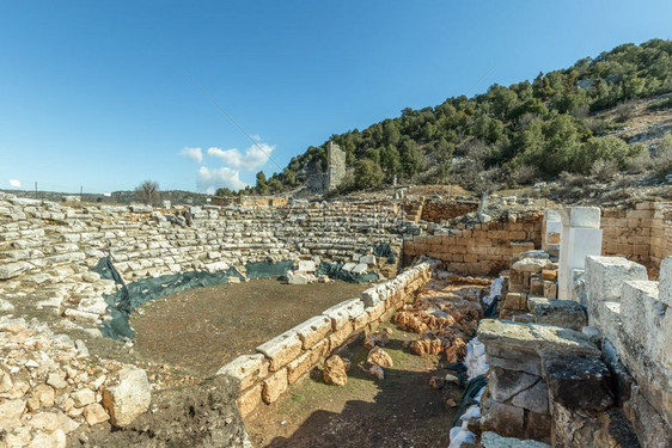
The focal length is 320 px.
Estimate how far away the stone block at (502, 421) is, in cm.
235.5
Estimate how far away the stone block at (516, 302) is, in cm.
469.9
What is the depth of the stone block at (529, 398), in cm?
225.4
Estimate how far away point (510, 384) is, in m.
2.350
